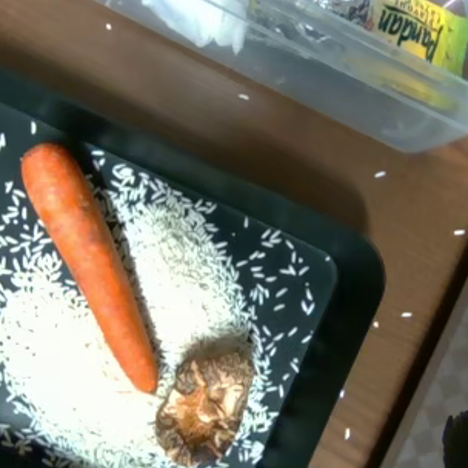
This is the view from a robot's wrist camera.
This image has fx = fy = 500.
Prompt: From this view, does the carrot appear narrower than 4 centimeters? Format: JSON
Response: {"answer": true}

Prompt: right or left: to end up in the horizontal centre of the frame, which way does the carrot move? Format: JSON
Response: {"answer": "right"}

